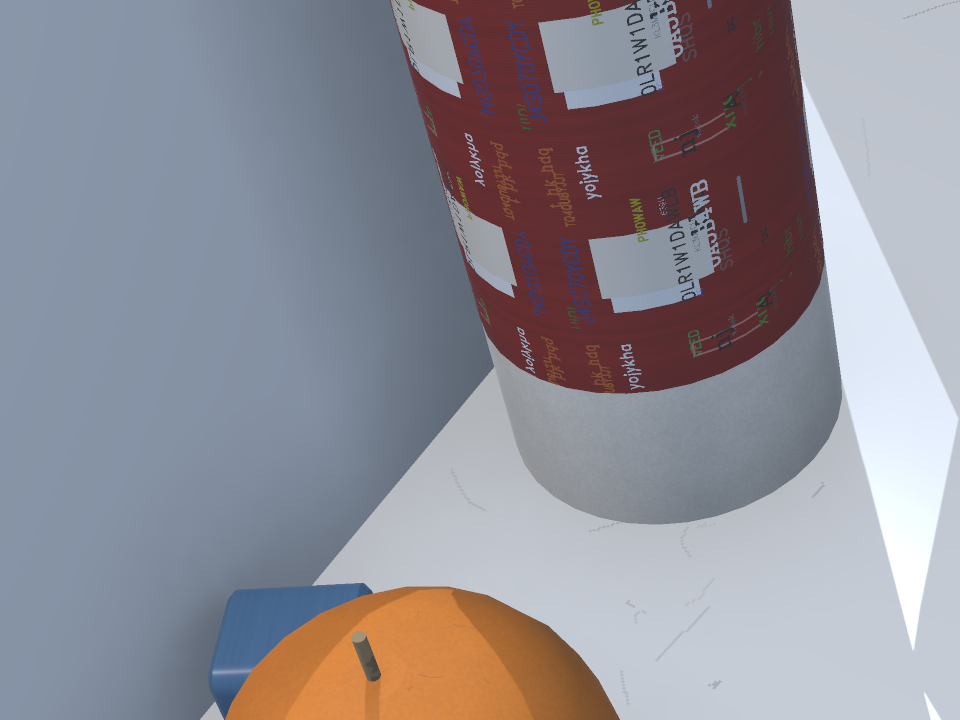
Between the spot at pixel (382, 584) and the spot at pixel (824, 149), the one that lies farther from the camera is the spot at pixel (824, 149).
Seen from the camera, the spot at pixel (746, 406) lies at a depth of 44 cm.
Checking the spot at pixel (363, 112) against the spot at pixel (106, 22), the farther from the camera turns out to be the spot at pixel (363, 112).
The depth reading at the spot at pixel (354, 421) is 46 cm.
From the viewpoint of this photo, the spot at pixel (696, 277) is 41 cm away.
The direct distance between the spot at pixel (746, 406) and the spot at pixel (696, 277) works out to 4 cm.
